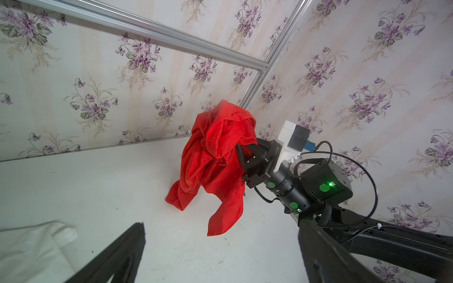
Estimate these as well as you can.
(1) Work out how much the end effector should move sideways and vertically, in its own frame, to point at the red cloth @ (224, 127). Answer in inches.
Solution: 0.2 inches right; 1.0 inches down.
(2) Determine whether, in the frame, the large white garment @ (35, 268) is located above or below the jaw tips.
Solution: Below.
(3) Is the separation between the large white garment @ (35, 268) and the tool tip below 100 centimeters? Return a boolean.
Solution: True
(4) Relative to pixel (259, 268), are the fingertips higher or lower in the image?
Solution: Higher.
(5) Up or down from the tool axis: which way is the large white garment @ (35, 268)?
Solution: Down.
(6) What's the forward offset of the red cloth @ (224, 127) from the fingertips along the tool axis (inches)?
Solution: 8.2 inches.
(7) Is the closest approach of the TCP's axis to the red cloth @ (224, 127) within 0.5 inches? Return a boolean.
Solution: False
